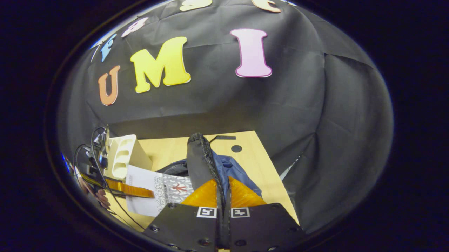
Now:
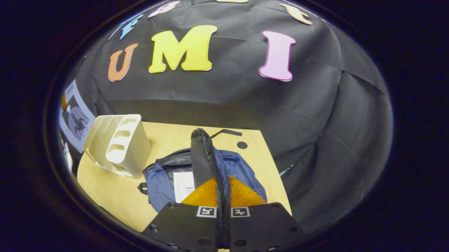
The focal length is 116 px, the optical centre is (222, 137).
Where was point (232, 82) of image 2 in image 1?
[214, 89]
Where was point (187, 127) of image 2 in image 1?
[183, 139]
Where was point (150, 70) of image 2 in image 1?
[137, 91]
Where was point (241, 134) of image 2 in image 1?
[235, 138]
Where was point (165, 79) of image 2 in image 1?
[152, 97]
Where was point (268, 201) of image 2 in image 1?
[267, 201]
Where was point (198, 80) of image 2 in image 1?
[181, 93]
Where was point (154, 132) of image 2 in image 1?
[152, 148]
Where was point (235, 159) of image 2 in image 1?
[227, 165]
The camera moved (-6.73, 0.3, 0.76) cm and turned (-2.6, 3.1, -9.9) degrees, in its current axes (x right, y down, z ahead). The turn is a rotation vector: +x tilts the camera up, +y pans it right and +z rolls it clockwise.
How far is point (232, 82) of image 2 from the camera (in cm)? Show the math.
Same point in image 1: (214, 89)
Lens distortion: too large to triangulate
Depth ≈ 48.1 cm
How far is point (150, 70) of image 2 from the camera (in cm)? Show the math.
Same point in image 1: (137, 91)
Lens distortion: too large to triangulate
Depth ≈ 44.0 cm
